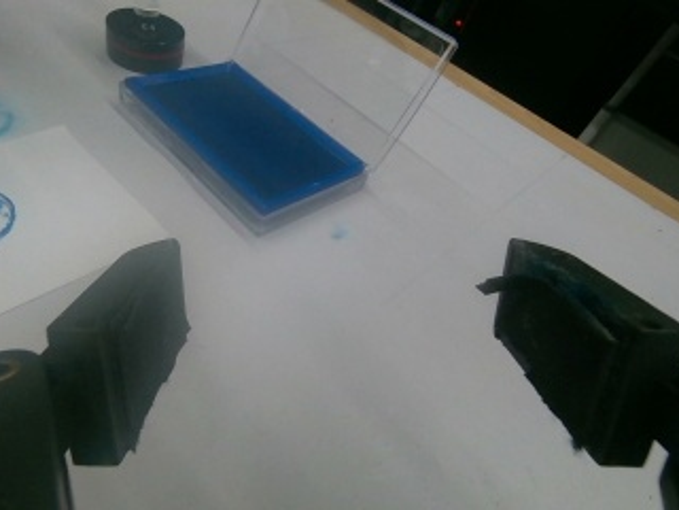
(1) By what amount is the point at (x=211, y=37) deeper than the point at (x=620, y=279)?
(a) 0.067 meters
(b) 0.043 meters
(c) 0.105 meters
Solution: a
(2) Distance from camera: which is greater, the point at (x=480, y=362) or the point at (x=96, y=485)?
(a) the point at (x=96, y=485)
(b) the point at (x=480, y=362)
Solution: b
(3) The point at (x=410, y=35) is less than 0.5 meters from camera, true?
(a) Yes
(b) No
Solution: a
